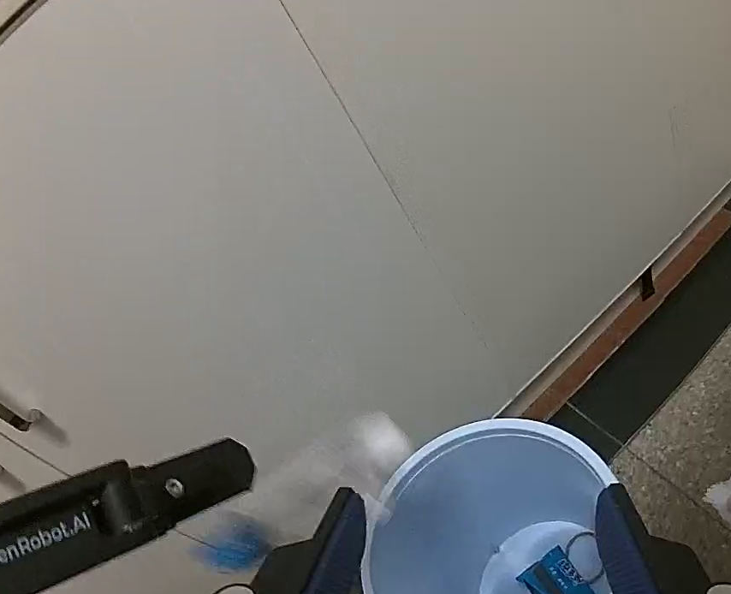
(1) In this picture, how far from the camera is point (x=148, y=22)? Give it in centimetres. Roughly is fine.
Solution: 29 cm
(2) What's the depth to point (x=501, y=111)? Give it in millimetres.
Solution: 461 mm
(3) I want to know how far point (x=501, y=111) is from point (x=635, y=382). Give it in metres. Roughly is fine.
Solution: 0.45 m
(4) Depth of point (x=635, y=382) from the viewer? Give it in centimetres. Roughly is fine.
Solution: 68 cm
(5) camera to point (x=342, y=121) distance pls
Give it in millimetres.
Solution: 396 mm
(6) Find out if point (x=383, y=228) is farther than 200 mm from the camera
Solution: Yes
